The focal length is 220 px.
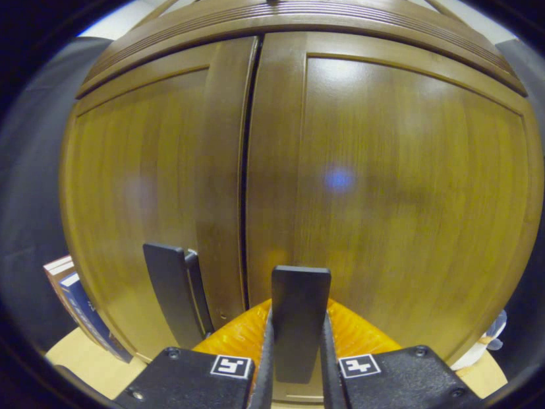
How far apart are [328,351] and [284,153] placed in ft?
0.400

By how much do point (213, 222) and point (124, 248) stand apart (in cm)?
11.4

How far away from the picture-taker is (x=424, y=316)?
0.123 m

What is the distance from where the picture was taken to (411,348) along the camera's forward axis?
0.053m

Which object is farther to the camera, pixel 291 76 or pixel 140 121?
pixel 140 121

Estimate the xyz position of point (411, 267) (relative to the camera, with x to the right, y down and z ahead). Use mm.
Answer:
(99, 50, 120)

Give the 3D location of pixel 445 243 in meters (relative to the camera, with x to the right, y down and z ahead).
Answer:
(0.125, 0.030, 0.113)

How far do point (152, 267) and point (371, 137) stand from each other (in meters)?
0.164

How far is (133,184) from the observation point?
0.150 meters

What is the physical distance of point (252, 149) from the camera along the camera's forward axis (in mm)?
126

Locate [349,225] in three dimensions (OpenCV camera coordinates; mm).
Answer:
(48, 15, 124)

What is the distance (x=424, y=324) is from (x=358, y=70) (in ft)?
0.792

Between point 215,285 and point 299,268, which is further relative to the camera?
point 215,285

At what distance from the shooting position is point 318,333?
10.4 centimetres

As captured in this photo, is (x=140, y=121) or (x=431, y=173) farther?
(x=140, y=121)

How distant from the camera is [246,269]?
0.141m

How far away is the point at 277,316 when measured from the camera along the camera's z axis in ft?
0.353

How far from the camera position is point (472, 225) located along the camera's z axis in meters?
0.106

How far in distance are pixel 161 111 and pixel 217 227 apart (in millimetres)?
115

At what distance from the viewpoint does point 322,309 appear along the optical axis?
0.104 m

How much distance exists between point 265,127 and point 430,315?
218mm
